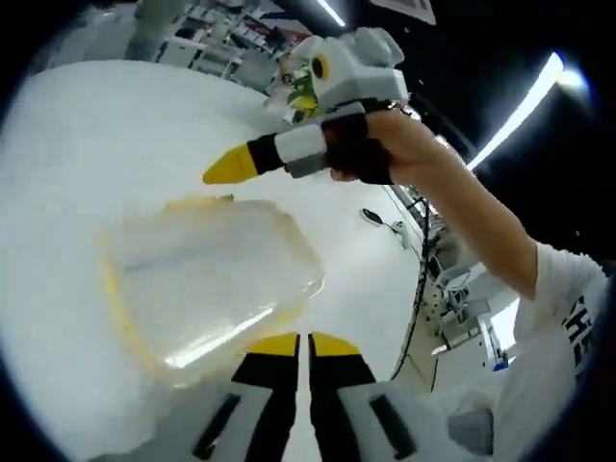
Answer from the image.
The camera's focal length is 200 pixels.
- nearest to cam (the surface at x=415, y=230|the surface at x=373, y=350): the surface at x=373, y=350
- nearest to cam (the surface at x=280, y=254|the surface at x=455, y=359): the surface at x=280, y=254
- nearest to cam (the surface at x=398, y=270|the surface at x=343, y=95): the surface at x=343, y=95
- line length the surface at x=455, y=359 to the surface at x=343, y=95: 2.89 metres
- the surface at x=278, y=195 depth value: 0.38 metres
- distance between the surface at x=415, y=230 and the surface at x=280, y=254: 1.18 metres
